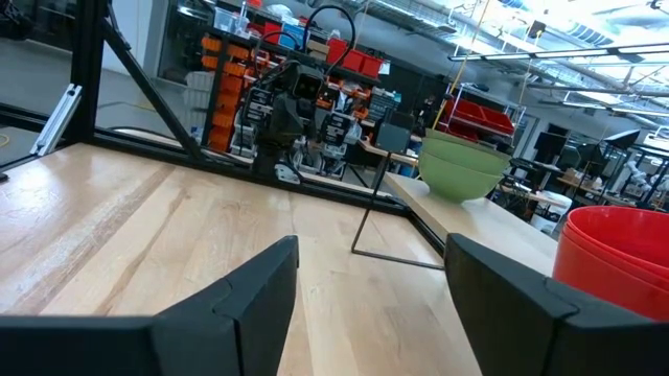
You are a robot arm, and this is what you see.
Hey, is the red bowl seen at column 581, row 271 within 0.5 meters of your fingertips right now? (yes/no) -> Yes
